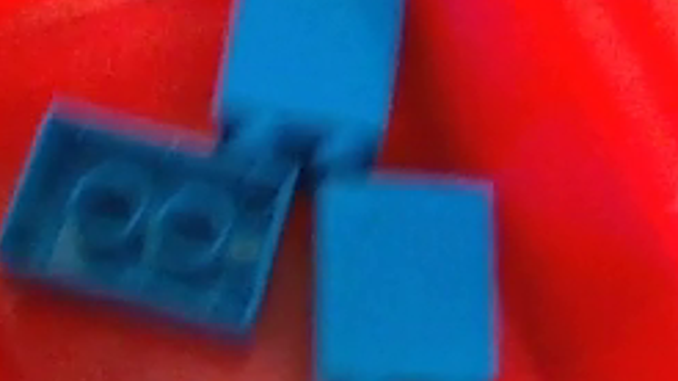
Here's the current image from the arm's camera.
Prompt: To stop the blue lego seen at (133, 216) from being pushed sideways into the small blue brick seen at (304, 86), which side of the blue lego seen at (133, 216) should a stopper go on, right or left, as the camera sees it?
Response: Right.

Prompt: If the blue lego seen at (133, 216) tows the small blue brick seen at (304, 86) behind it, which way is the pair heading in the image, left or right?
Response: Left.

